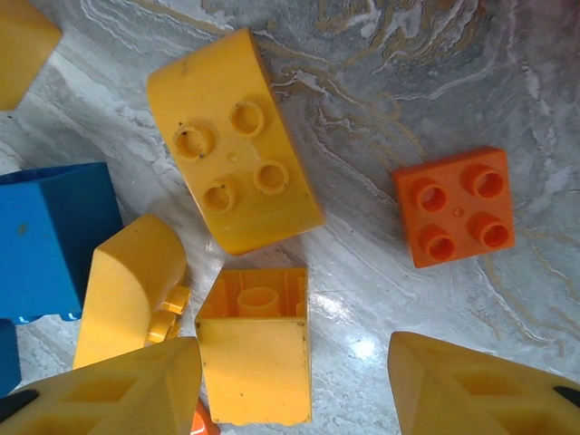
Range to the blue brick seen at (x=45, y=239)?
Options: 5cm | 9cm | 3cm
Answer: 9cm
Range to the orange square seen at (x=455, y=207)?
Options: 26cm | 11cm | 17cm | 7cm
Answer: 11cm
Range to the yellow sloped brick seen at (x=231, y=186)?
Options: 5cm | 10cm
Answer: 10cm
